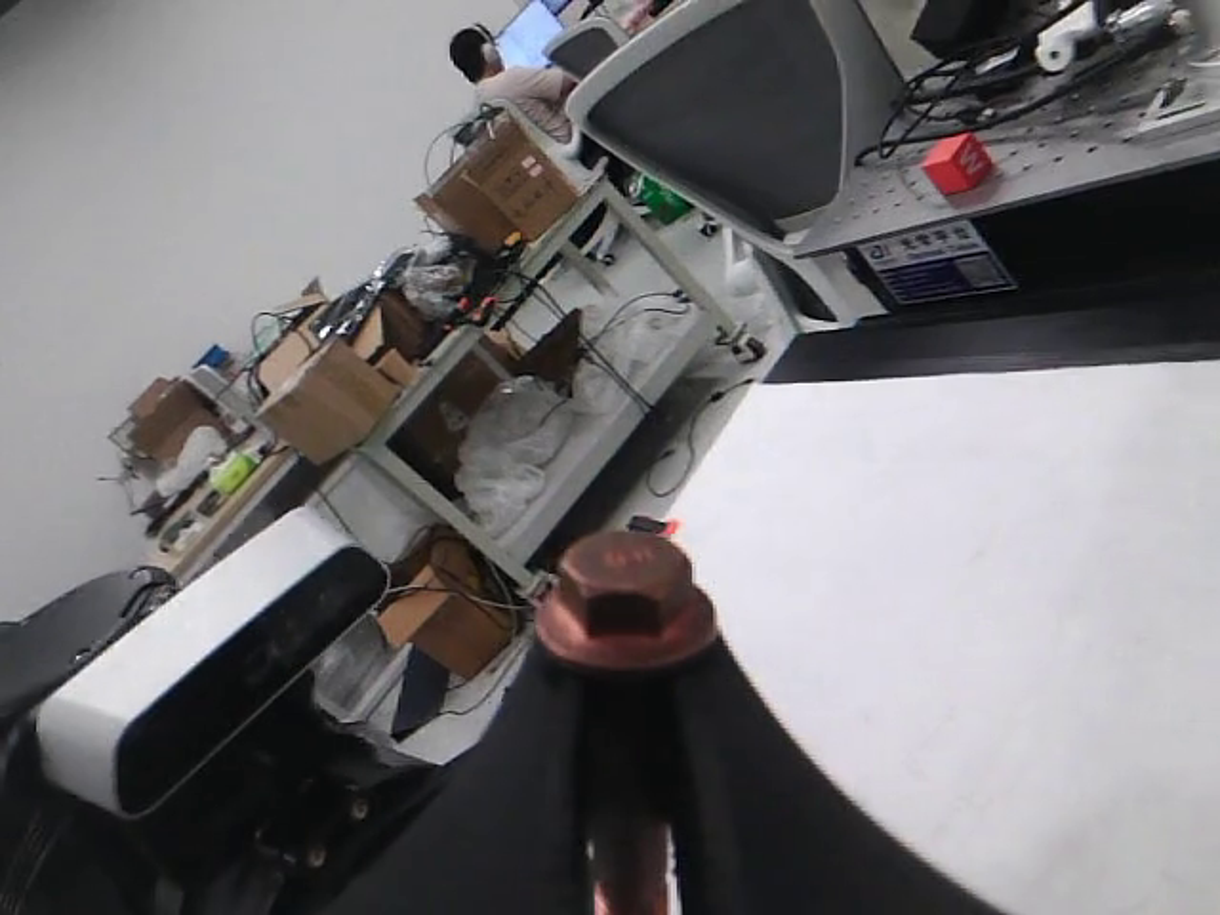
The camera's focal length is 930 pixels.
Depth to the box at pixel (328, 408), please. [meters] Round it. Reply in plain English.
From the viewpoint of this photo, the box at pixel (328, 408) is 2.45 meters away.
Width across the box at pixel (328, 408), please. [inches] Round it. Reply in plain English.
The real width of the box at pixel (328, 408) is roughly 10 inches.
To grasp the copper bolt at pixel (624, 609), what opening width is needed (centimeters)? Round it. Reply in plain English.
The width of the copper bolt at pixel (624, 609) is 2 centimeters.
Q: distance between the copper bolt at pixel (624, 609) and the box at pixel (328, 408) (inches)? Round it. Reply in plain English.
Taking depth into account, the copper bolt at pixel (624, 609) and the box at pixel (328, 408) are 97 inches apart.
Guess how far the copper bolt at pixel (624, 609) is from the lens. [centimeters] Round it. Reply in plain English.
The distance from the camera to the copper bolt at pixel (624, 609) is 10 centimeters.
